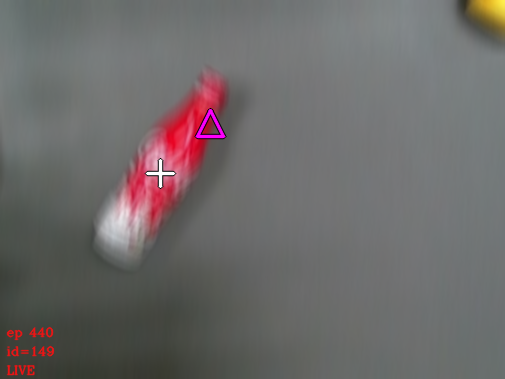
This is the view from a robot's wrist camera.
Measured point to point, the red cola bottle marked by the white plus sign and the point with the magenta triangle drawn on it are 6.5 centimeters apart.
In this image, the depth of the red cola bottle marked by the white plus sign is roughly 53.6 centimeters.
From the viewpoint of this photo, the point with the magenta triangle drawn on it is 54.5 centimeters away.
